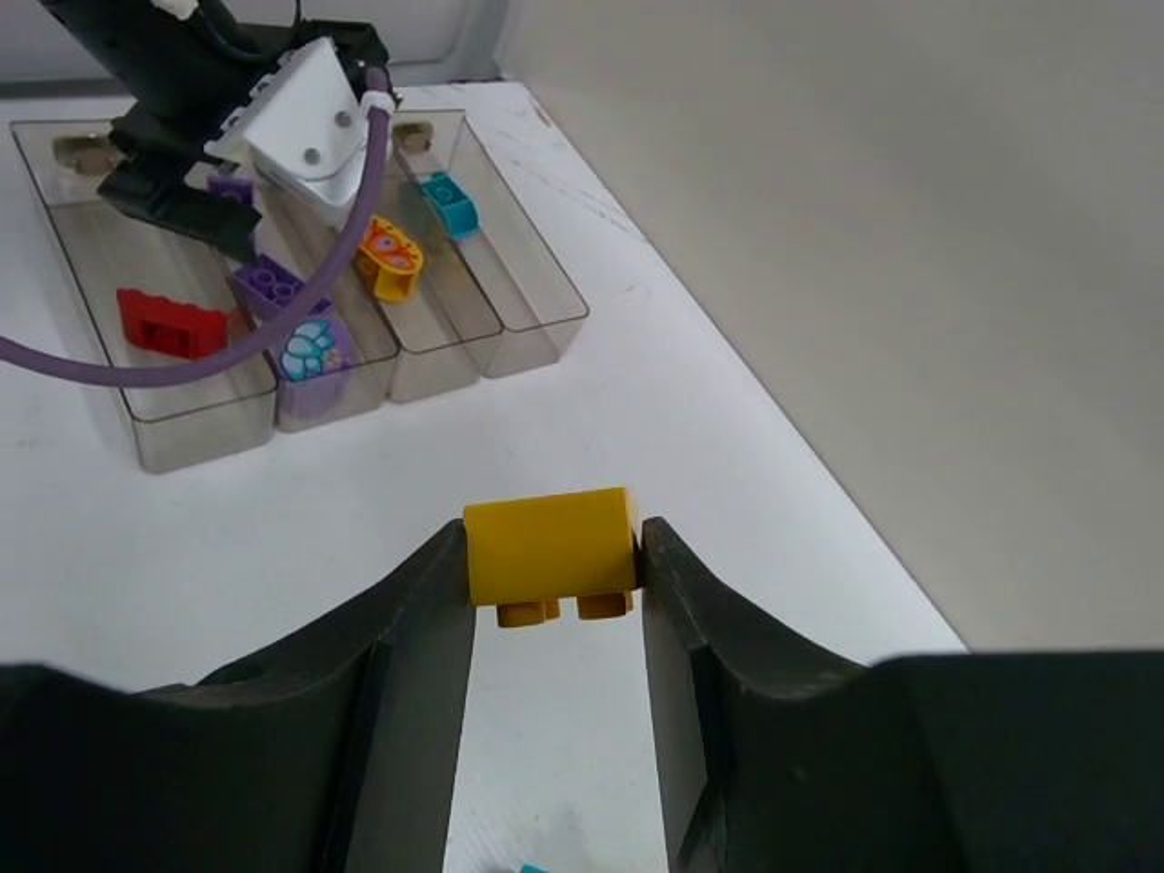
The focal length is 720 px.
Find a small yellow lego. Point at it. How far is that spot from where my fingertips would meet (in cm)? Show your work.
Where the fingertips would meet: pixel (560, 534), depth ≈ 14.9 cm
Small yellow lego: pixel (390, 262), depth ≈ 53.0 cm
Forward = object depth - fingertip depth = 53.0 - 14.9 = 38.1 cm
Right of the fingertips ≈ -13.9 cm
Down from the fingertips ≈ -15.1 cm
Distance = √(forward² + right² + down²) = √(38.1² + (-13.9)² + (-15.1)²) = 43.3 cm
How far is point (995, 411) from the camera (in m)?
0.524
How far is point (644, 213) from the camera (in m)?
0.713
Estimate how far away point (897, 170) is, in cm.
52.4
